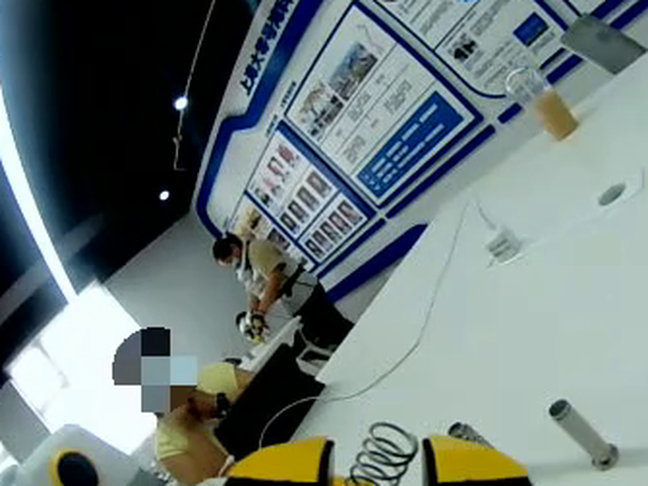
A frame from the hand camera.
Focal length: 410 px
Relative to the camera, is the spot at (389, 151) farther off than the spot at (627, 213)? Yes.
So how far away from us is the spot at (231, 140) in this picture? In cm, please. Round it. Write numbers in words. Three hundred seventy-two centimetres.
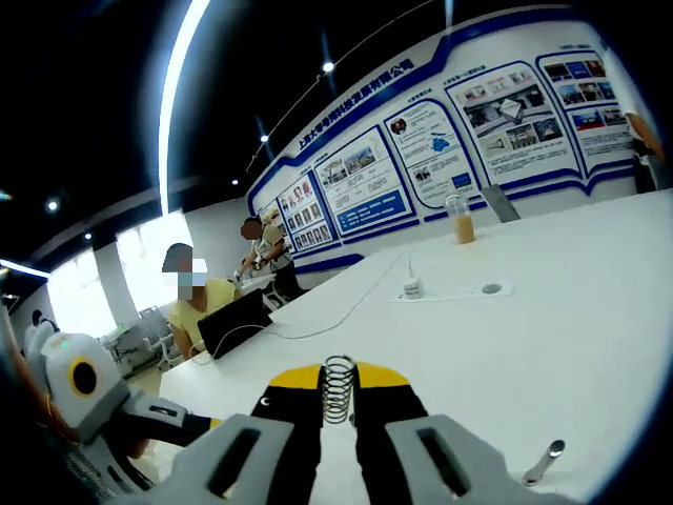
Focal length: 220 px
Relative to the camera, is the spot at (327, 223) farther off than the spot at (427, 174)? Yes.
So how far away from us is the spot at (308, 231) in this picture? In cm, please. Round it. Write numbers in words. Three hundred fifty-four centimetres.
